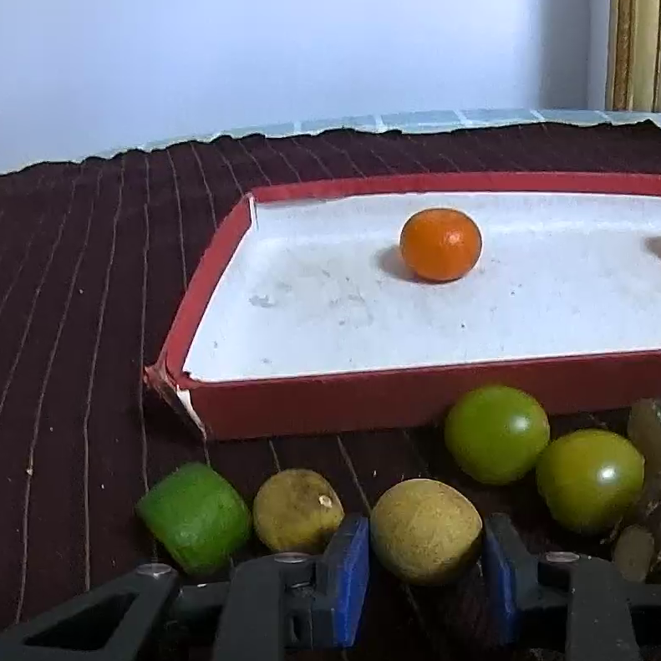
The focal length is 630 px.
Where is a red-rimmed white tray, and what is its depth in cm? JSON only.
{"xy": [303, 325], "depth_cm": 29.4}
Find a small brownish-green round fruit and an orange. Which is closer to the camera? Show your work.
Small brownish-green round fruit: pixel (591, 472), depth ~ 18.3 cm
Orange: pixel (438, 242), depth ~ 31.3 cm
Comparison: 18.3 < 31.3
Closer to the camera: small brownish-green round fruit
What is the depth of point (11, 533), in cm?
18.6
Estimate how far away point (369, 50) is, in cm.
83.2
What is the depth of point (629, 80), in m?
0.757
